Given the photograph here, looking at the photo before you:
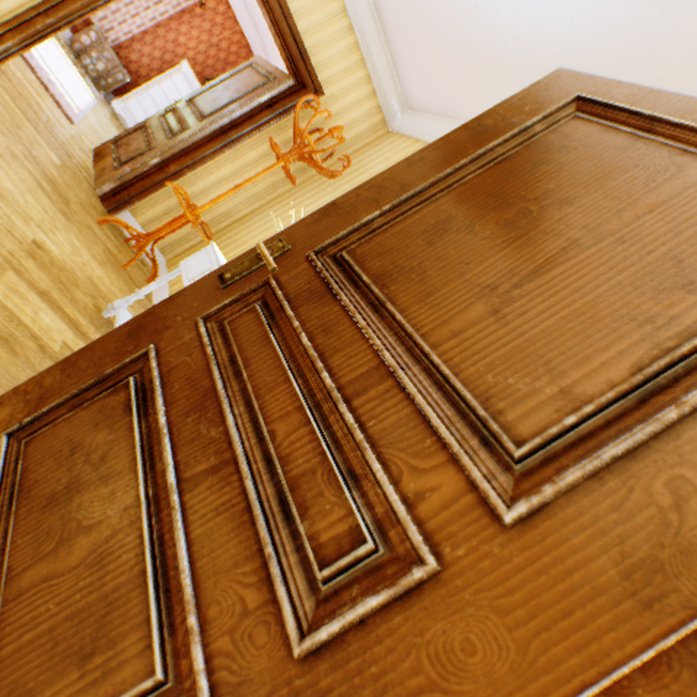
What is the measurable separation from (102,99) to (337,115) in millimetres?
5857

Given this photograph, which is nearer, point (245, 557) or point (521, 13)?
point (245, 557)

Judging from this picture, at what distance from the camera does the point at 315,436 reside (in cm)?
92

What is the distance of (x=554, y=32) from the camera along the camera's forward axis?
263cm

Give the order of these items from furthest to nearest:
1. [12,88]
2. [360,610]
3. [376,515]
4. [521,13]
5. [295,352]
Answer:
[12,88] > [521,13] > [295,352] > [376,515] > [360,610]

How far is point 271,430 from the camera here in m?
0.96

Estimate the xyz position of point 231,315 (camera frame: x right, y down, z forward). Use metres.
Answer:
(-0.33, -0.09, 1.27)

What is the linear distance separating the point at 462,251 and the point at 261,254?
545mm

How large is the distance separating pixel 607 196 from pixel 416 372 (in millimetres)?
601

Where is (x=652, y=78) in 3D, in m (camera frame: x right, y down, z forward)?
(1.50, -1.34, 2.29)

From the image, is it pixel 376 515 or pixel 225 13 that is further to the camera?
pixel 225 13

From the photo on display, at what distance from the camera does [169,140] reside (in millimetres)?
4514

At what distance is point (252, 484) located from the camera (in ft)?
2.96

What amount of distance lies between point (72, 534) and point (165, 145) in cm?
446

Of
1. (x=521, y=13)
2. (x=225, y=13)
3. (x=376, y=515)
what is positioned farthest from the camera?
(x=225, y=13)

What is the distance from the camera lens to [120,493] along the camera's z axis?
39.1 inches

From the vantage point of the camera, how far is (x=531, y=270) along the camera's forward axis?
3.27 feet

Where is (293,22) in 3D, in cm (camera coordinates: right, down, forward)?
(-50, -300, 406)

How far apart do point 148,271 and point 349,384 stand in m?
4.22

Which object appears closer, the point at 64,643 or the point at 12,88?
the point at 64,643

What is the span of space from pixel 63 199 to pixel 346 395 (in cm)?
350

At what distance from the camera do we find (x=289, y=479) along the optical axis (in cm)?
88

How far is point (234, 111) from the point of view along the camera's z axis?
4425mm
